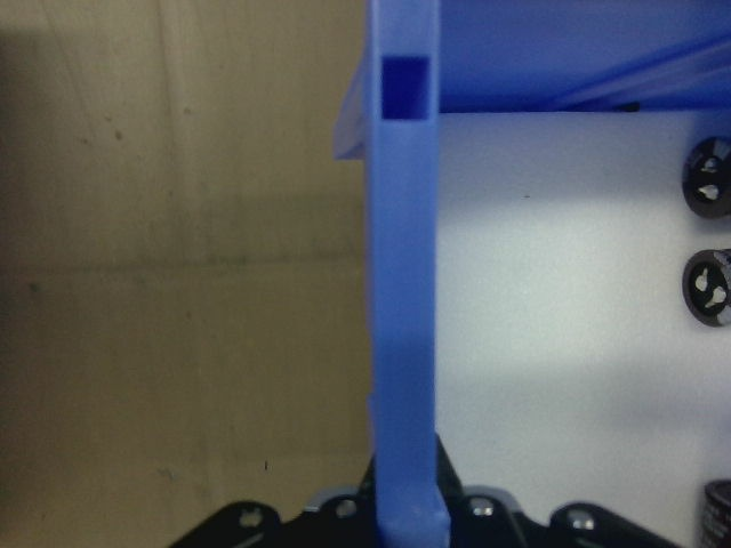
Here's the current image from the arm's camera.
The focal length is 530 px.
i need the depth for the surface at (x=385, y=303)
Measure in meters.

0.091 m or so.

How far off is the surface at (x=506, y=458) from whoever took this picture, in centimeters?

Maybe 23.4 cm.

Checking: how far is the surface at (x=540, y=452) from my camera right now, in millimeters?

Around 236 mm.

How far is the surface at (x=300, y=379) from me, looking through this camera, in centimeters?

The depth is 32.5 cm.

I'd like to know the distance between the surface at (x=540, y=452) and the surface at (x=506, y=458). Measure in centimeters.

Estimated: 1.6 cm.

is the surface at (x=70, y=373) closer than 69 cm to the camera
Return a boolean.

true

